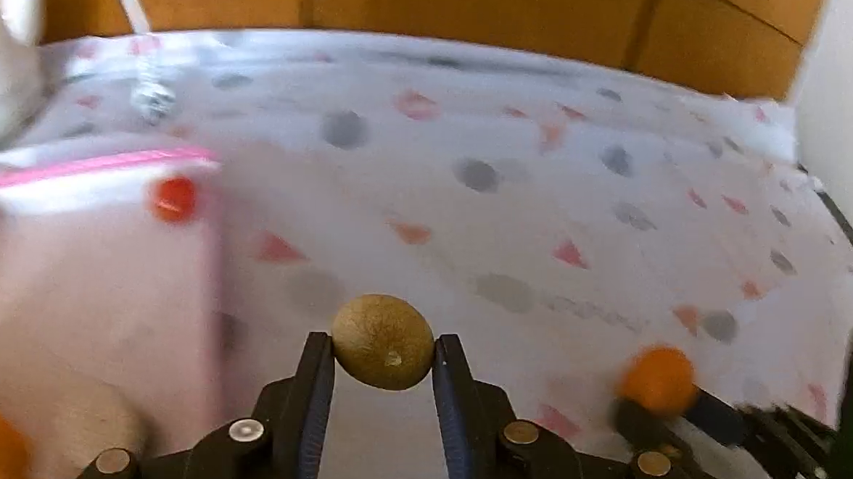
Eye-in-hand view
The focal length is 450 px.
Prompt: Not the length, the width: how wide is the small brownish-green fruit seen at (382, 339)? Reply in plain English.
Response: Maybe 0.026 meters.

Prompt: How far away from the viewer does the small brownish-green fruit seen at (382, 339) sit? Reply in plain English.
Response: Looks like 0.111 meters.

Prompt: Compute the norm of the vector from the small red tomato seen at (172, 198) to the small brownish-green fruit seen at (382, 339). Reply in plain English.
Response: About 0.163 meters apart.

